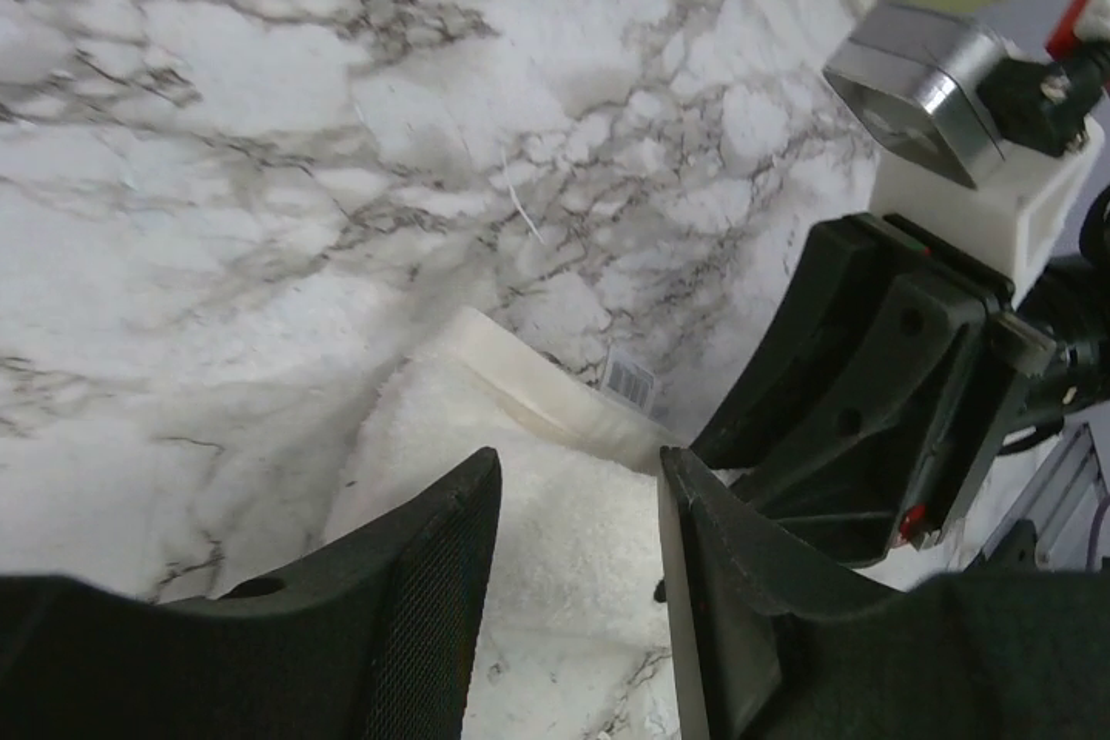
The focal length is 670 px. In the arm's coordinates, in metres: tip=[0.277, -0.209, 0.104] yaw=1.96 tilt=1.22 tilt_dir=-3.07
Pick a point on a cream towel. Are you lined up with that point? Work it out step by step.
Cream towel: at (568, 532)
Going straight down, the gripper lands at: (401, 484)
Offset right in the picture ≈ 0.023 m
Offset up in the picture ≈ -0.016 m
Picture right, in the arm's axes = (cos(yaw), sin(yaw)) = (cos(1.96), sin(1.96)) = (-0.379, 0.925)
Picture up, in the arm's axes = (-sin(yaw), cos(yaw)) = (-0.925, -0.379)
Move = offset right × picture right + offset up × picture up = 0.023 × (-0.379, 0.925) + (-0.016) × (-0.925, -0.379) = (0.006, 0.027) m
Goal = tip + move = (0.277, -0.209) + (0.006, 0.027) = (0.283, -0.182) m
Distance to move = √(0.006² + 0.027²) = 0.028 m
Lined up (within 0.02 m)? 0.028 ≥ 0.02, so no
